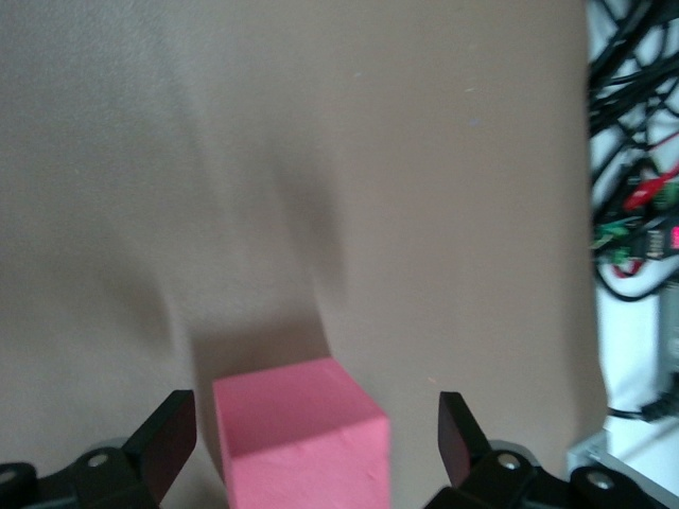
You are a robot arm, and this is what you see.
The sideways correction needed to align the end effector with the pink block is 0.3 cm left.
